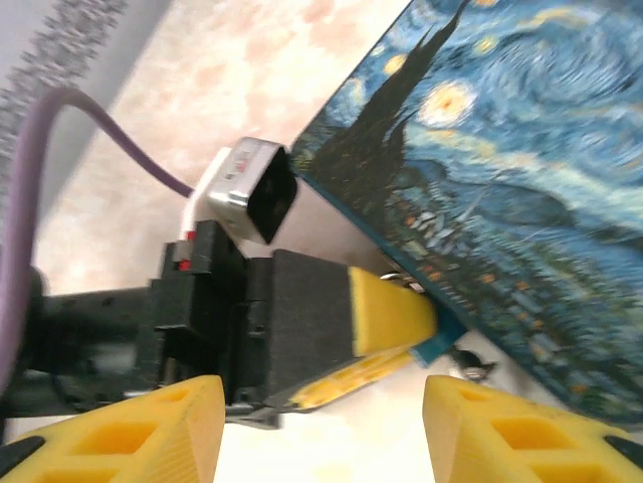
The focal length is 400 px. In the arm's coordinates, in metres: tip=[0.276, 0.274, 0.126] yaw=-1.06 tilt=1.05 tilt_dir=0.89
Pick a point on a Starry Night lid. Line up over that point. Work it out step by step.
Starry Night lid: pixel (478, 145)
Going straight down, the gripper lands at: (397, 409)
Gap right in the picture ≈ 0.043 m
Gap up in the picture ≈ 0.086 m
Picture right, in the arm's axes = (cos(yaw), sin(yaw)) = (cos(-1.06), sin(-1.06)) = (0.489, -0.872)
Picture up, in the arm's axes = (-sin(yaw), cos(yaw)) = (0.872, 0.489)
Move = gap right × picture right + gap up × picture up = 0.043 × (0.489, -0.872) + 0.086 × (0.872, 0.489) = (0.096, 0.005) m
Target = tip + move = (0.276, 0.274) + (0.096, 0.005) = (0.372, 0.279) m
Length of the move = √(0.096² + 0.005²) = 0.096 m
Already lined up (within 0.02 m)? 0.096 ≥ 0.02, so no
